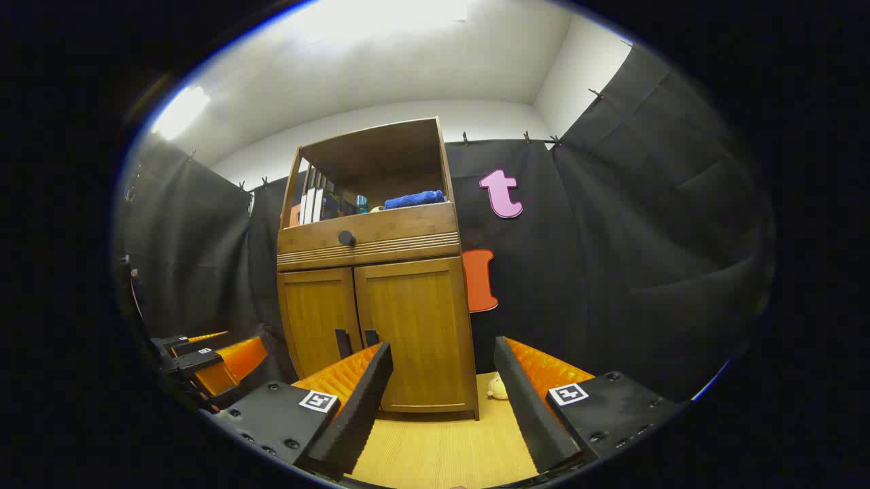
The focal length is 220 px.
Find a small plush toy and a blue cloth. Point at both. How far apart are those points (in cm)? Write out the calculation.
Small plush toy: at (497, 391), depth ≈ 59.3 cm
Blue cloth: at (427, 197), depth ≈ 61.3 cm
Offset across the image ≈ 77.7 cm
Depth offset = 61.3 - 59.3 = 2.0 cm
Distance = √(offset across the image² + depth offset²) = √(77.7² + 2.0²) = 77.7 cm
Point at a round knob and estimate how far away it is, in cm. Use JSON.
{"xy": [345, 238], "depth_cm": 53.3}
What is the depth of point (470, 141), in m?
1.17
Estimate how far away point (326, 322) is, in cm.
52.7
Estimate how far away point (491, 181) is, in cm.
105.3
